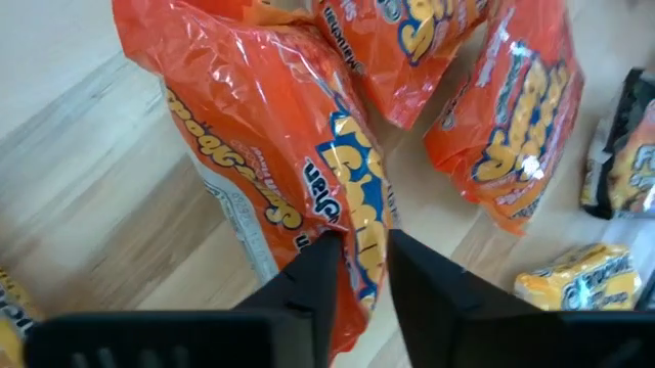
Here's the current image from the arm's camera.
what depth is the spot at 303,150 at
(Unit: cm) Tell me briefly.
The spot at 303,150 appears at a camera distance of 9.9 cm.
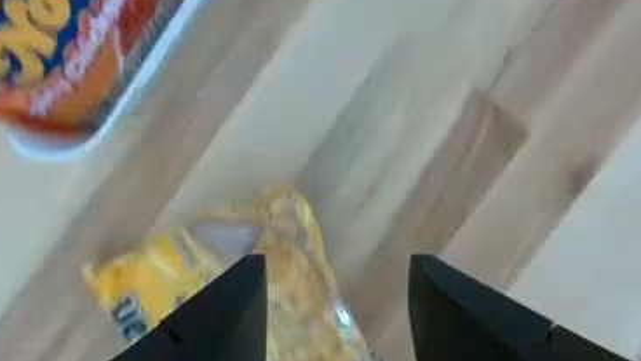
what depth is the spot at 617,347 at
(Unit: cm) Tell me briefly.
The spot at 617,347 appears at a camera distance of 32.6 cm.
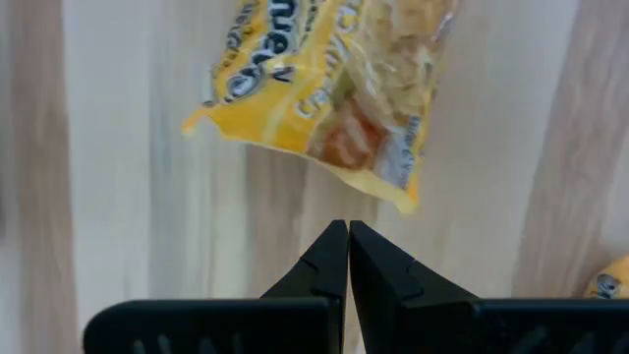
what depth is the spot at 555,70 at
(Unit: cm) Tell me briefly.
The spot at 555,70 appears at a camera distance of 16.6 cm.
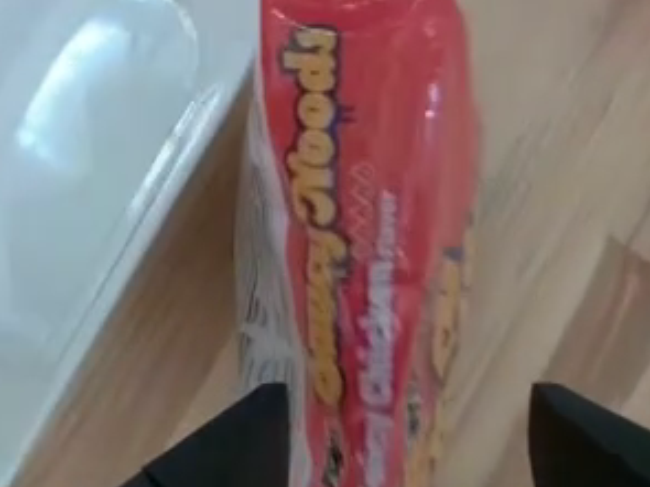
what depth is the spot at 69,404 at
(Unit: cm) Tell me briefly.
The spot at 69,404 appears at a camera distance of 20.3 cm.
